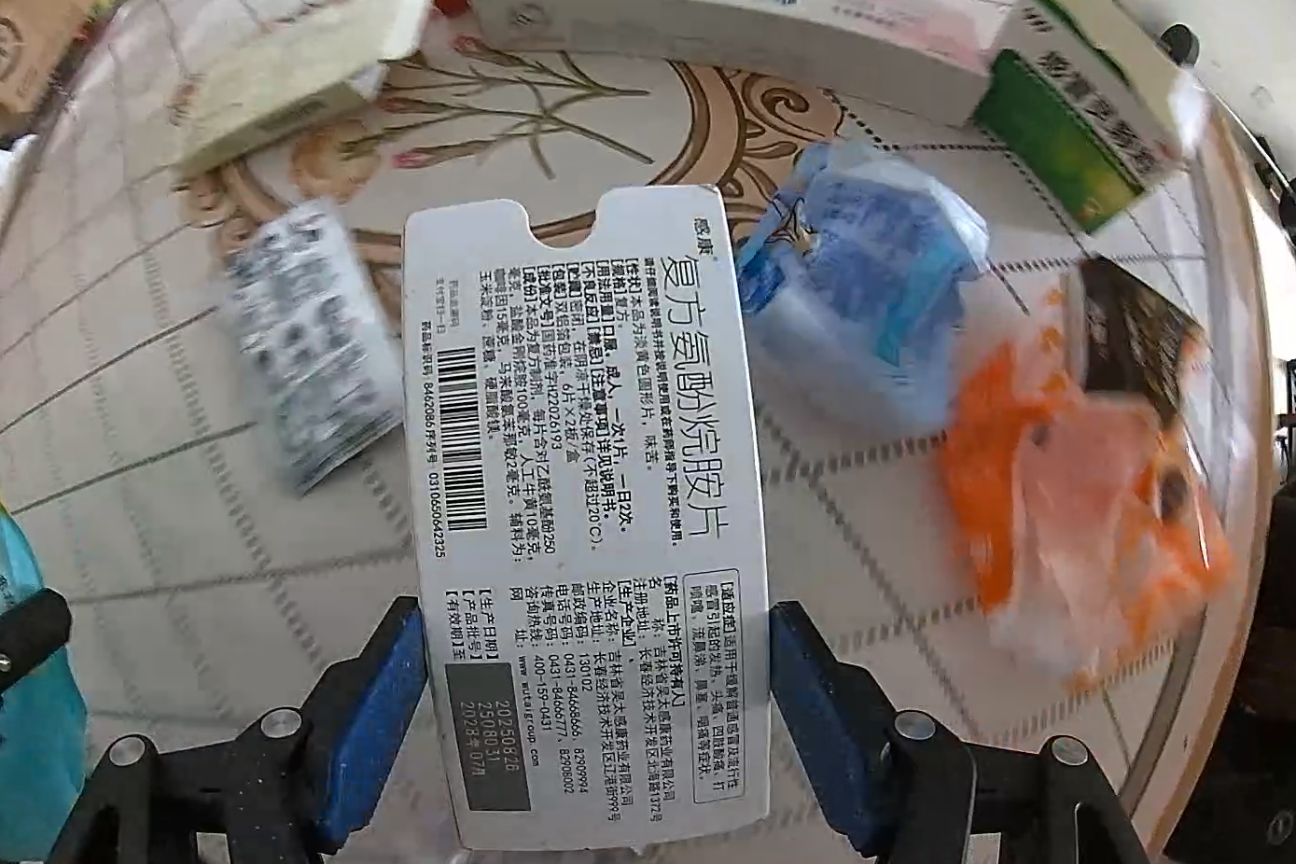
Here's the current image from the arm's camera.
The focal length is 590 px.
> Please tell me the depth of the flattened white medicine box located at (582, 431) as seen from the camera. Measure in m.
Approximately 0.121 metres
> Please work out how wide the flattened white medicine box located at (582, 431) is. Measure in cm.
Approximately 7.4 centimetres
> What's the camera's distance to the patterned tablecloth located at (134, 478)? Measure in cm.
Approximately 17.8 centimetres
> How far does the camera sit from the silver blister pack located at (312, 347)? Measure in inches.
Approximately 6.9 inches
